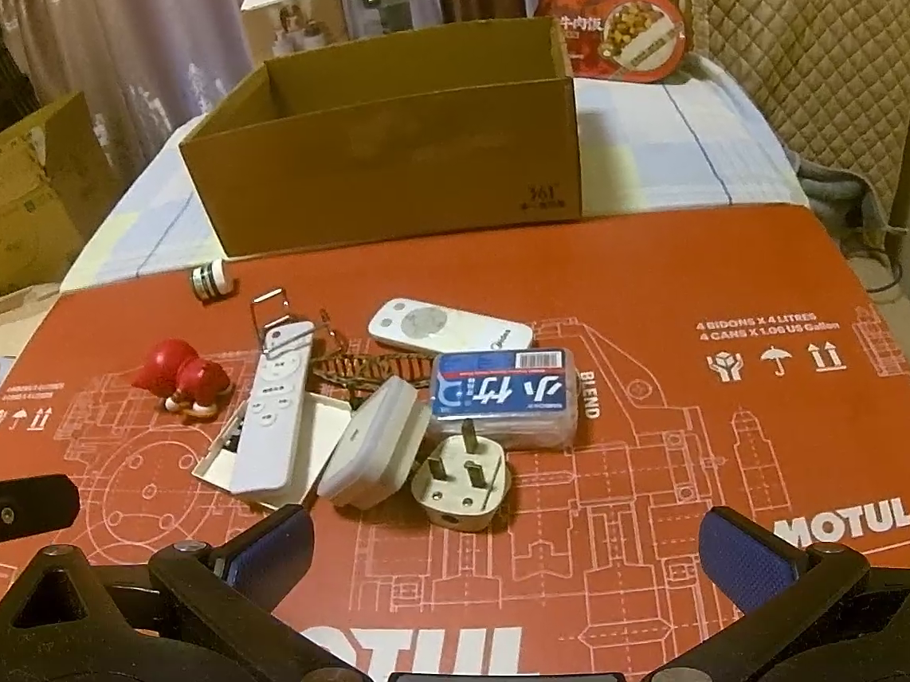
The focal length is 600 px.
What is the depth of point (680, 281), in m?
0.427
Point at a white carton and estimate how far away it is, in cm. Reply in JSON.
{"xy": [292, 20], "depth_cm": 62.5}
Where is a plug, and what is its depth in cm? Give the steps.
Location: (464, 482)
Opposite edges: (434, 523), (495, 441)
Size in the image = √((495 - 434)² + (523 - 441)²) = 102 px
Real size ≈ 5.5 cm
Depth = focal length × real size / size in the image = 600 × 5.5 / 102 = 32.4 cm
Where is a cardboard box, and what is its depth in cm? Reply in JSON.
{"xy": [395, 167], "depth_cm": 44.9}
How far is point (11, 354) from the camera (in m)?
0.919
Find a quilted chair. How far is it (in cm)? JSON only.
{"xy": [802, 48], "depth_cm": 70.8}
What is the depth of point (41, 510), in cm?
14.8
